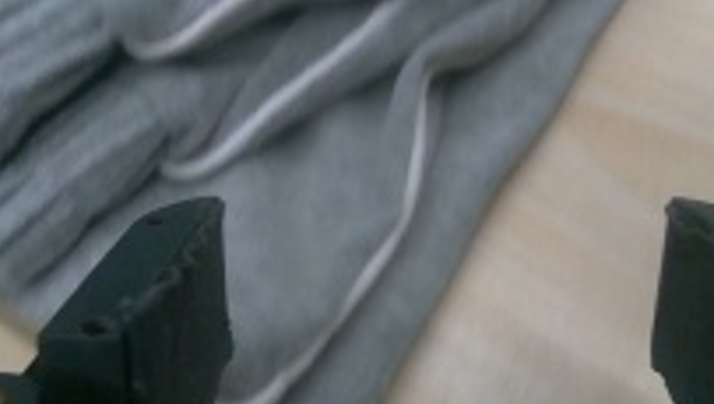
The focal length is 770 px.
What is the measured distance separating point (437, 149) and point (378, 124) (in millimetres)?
13

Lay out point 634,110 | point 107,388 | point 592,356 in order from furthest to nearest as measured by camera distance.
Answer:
point 634,110, point 592,356, point 107,388

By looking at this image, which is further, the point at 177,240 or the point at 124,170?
the point at 124,170

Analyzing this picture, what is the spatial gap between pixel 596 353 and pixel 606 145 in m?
0.04

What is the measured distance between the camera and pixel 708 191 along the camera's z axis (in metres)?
0.14

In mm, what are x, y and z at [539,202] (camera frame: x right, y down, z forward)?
(35, 0, 147)

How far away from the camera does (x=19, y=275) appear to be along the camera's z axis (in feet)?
0.47

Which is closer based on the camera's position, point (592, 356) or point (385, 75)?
point (592, 356)

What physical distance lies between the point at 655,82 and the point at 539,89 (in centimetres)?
2.5

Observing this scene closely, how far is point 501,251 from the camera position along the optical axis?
0.14m

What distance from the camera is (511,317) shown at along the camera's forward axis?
13.6 cm

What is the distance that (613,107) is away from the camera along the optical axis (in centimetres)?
15.7

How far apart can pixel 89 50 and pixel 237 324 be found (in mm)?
59

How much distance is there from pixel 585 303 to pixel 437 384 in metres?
0.03

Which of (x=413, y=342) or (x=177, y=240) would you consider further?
(x=413, y=342)

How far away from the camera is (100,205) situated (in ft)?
0.49

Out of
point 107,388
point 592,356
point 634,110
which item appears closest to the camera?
point 107,388

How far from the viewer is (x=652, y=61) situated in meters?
0.16

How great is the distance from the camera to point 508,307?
0.14m

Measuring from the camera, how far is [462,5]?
0.504ft

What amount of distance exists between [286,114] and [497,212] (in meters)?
0.05

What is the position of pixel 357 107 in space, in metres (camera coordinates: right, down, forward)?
(0.000, -0.019, 0.156)

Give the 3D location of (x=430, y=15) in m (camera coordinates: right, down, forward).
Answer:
(0.015, -0.037, 0.152)
